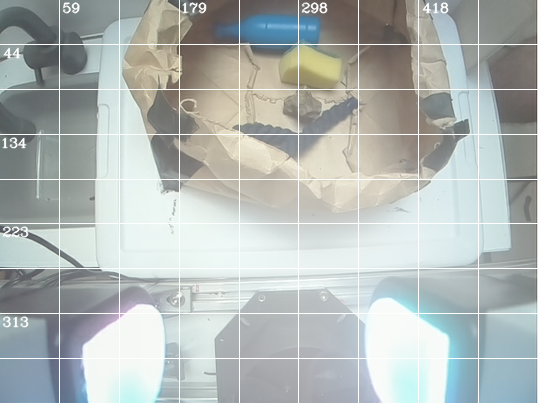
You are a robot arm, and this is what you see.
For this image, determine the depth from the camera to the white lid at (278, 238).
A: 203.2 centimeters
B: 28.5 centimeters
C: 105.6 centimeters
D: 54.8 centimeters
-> B
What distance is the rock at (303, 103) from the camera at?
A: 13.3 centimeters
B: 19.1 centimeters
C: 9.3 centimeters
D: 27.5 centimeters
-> D
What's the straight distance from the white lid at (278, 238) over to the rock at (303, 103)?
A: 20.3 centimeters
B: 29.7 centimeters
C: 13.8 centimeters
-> C
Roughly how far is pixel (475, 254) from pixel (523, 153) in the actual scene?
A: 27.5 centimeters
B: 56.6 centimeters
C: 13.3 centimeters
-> C
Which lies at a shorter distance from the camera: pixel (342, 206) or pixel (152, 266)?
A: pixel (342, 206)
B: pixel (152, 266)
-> A
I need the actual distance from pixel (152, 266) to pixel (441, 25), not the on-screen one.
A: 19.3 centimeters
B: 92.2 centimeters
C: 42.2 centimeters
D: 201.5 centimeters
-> C
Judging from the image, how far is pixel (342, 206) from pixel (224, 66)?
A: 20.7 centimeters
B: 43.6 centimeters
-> A
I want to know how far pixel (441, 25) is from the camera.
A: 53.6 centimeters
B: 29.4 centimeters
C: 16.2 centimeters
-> B
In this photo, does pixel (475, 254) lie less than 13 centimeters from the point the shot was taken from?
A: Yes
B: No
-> B
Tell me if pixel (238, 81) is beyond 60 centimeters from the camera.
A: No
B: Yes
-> A
